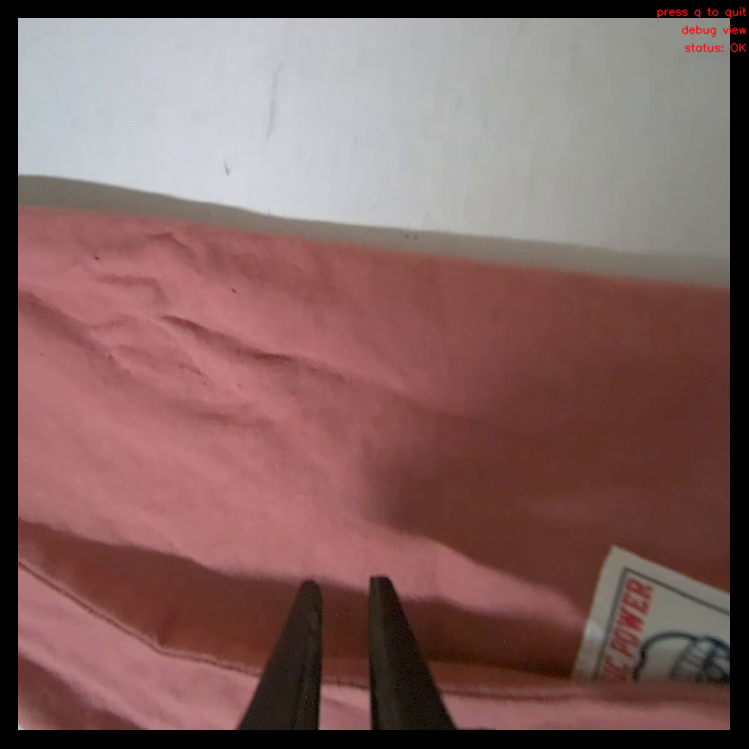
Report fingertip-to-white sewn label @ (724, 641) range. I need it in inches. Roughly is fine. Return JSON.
{"value_in": 3}
